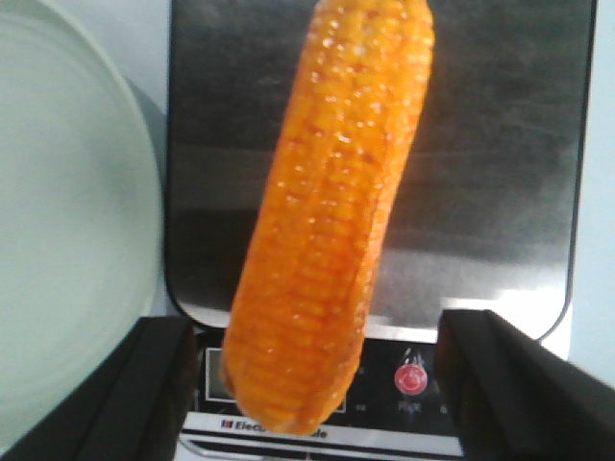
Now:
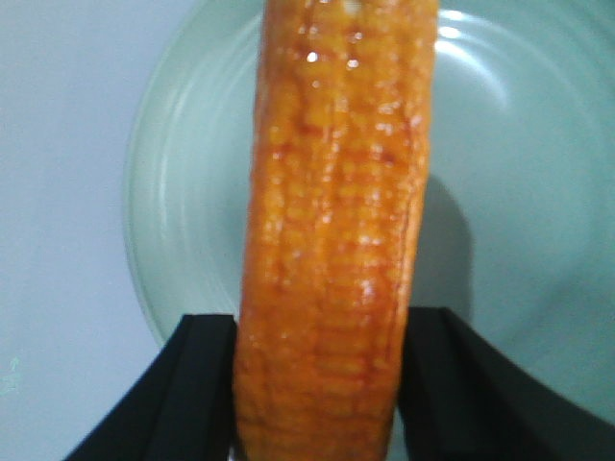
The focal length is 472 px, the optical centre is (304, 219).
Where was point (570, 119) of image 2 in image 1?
[92, 142]
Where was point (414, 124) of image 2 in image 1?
moved
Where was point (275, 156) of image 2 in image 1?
moved
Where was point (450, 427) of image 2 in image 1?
on the gripper
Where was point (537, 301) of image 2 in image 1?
[101, 280]
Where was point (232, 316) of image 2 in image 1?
on the gripper
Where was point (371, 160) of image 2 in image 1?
moved
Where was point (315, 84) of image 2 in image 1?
moved
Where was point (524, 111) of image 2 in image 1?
[62, 140]
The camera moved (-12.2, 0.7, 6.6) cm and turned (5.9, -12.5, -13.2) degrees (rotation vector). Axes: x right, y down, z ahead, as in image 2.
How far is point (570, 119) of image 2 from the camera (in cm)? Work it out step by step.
In image 1: (92, 142)
Lens distortion: small
Corrected for the turn = (92, 142) rotated by (-5.9, 12.5, 13.2) degrees = (223, 163)
Disparity in x = 223 - 570 = -347 px
Pixels from centre = 223 - 304 = -81 px
Depth = (focal length · move right - pixels from centre · move ahead) / disparity = (472 · (-12.2) - (-81) · 6.6) / (-347) = (-5758.4 - (-534.6)) / (-347) = -5223.8 / (-347) = 15.1 cm
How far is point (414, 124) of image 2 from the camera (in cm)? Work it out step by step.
In image 1: it moved, so can't triangulate
Depth ≈ 8.9 cm
